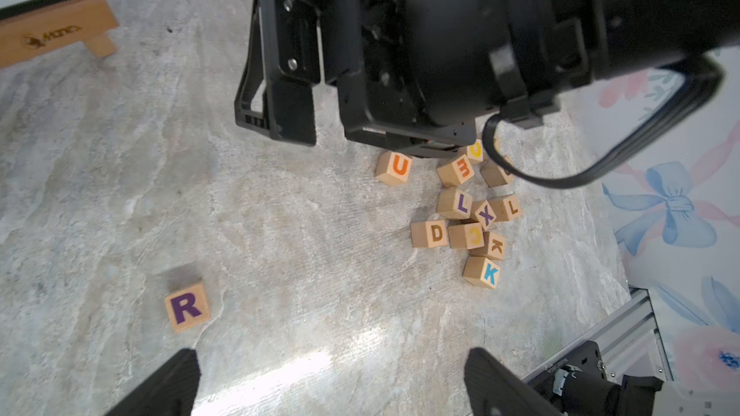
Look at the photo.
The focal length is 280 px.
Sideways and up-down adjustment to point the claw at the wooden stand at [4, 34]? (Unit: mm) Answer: 218 left / 96 up
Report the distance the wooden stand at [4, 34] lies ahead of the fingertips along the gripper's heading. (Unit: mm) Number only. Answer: 150
